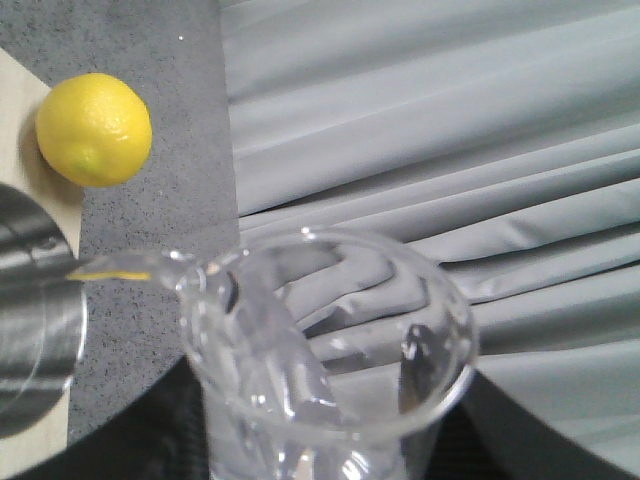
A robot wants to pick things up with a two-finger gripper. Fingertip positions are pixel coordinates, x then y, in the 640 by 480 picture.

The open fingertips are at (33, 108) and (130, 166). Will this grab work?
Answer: Yes

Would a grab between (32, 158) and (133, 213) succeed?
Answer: No

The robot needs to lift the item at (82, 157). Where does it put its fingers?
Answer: [[81, 67], [94, 195]]

